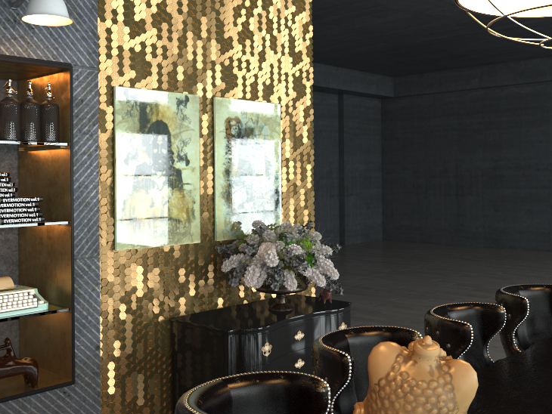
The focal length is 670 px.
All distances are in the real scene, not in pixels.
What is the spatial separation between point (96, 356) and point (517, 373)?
2440 millimetres

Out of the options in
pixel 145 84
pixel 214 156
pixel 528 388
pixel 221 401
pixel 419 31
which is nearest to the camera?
pixel 221 401

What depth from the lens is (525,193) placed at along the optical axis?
15.4 m

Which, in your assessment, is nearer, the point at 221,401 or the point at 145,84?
the point at 221,401

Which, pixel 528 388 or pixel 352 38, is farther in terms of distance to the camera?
pixel 352 38

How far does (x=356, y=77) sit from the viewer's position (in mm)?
16310

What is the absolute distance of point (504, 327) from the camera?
11.3ft

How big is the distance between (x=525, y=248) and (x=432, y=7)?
7325 millimetres

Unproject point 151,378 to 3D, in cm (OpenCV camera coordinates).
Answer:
(-85, 117, 465)

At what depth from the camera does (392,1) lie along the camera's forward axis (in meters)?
9.89

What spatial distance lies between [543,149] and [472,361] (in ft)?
43.1

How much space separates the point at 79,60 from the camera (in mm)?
3878

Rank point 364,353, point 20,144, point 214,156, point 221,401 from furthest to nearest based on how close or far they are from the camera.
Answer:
point 214,156
point 20,144
point 364,353
point 221,401

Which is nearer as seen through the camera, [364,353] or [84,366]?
[364,353]

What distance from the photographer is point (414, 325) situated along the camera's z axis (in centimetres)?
774

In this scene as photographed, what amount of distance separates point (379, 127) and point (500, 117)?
338 centimetres

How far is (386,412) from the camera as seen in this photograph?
1033 mm

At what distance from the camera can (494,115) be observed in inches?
622

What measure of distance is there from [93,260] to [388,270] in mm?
8962

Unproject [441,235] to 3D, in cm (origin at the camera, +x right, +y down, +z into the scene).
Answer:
(416, 71, 1692)

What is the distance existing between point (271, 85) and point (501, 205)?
11.7m

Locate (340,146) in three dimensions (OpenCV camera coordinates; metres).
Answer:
(1.64, -1.53, 16.93)

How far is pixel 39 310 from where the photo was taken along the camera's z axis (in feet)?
12.3
